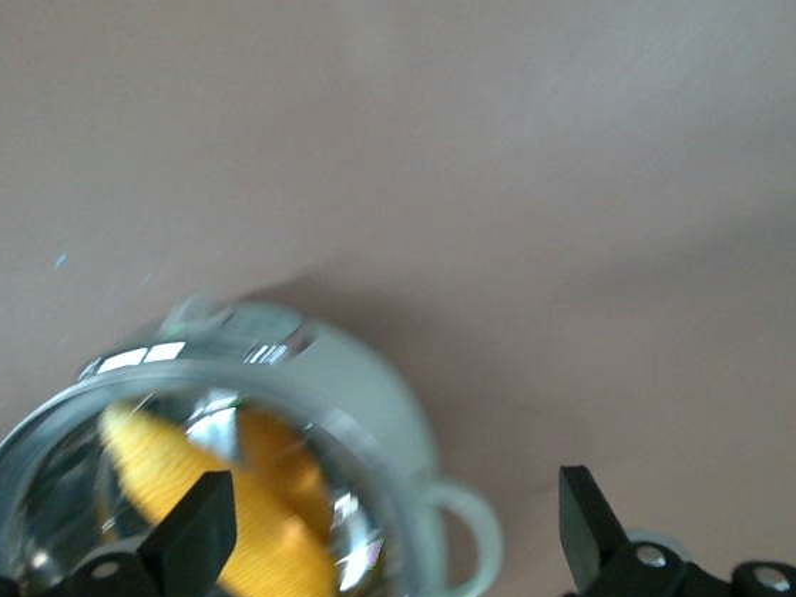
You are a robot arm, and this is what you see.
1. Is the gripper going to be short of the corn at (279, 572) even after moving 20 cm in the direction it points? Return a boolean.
False
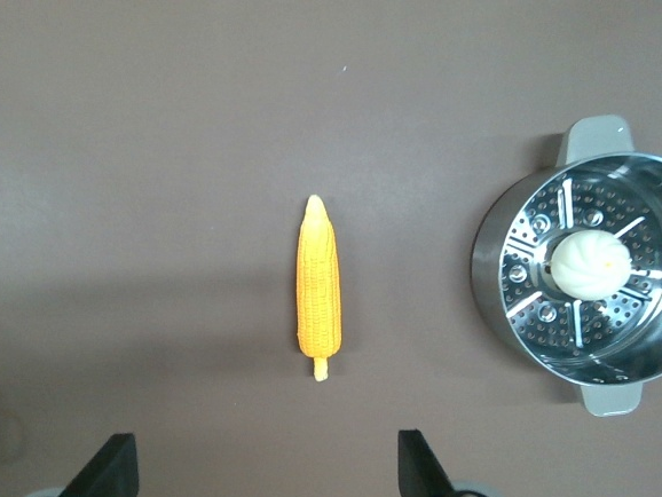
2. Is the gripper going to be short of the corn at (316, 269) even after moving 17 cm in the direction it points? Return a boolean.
True
